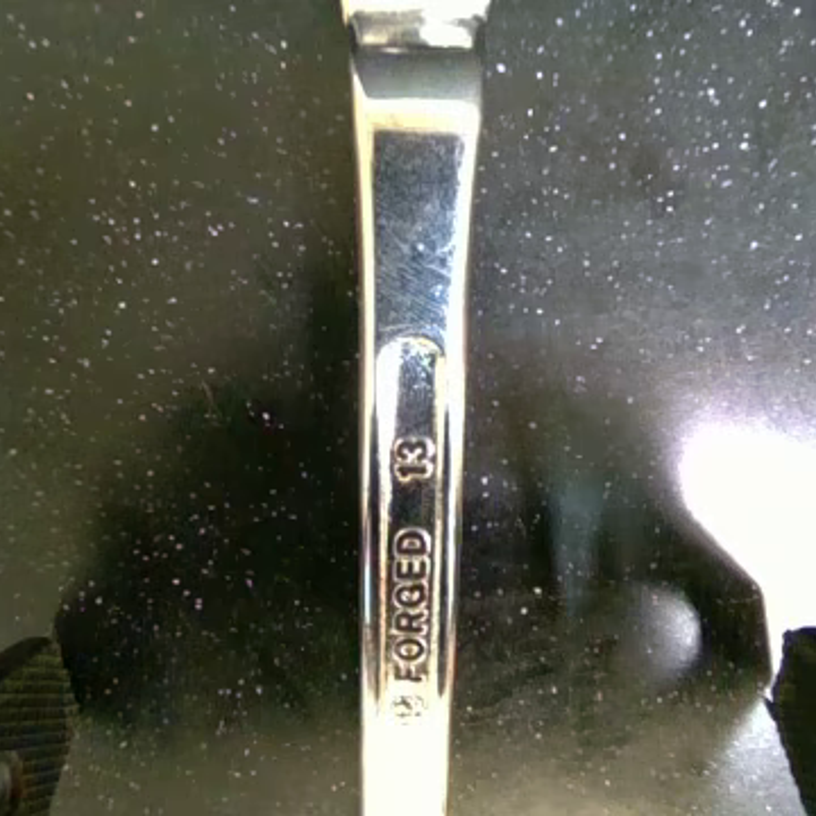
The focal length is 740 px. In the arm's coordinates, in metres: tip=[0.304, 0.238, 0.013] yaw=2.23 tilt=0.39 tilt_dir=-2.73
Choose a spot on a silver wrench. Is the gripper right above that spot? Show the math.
Silver wrench: pixel (418, 588)
Where the gripper would land: (407, 681)
Gap right in the image ≈ 0.001 m
Gap up in the image ≈ 0.013 m
Image right, in the arm's axes = (cos(yaw), sin(yaw)) = (cos(2.23), sin(2.23)) = (-0.612, 0.790)
Image up, in the arm's axes = (-sin(yaw), cos(yaw)) = (-0.790, -0.612)
Move = gap right × image right + gap up × image up = 0.001 × (-0.612, 0.790) + 0.013 × (-0.790, -0.612) = (-0.011, -0.007) m
Goal = tip + move = (0.304, 0.238) + (-0.011, -0.007) = (0.293, 0.231) m
Length of the move = √((-0.011)² + (-0.007)²) = 0.013 m
Lined up (within 0.02 m)? 0.013 < 0.02, so yes
